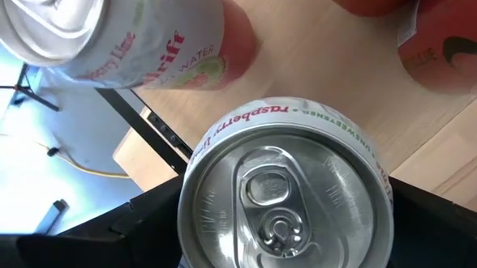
> Can you tell how far the canned beverage at (285, 215) is from the camera?
1. 37 mm 2. 17 mm 3. 77 mm
3. 77 mm
> If I wanted my jaws lined up with the red can at (458, 35), how far would I slide sideways?
1. 54 mm right 2. 54 mm left
1. 54 mm right
> Which one, up or down in the camera frame, makes the tool point straight at the red can at (458, 35)?
1. down 2. up
2. up
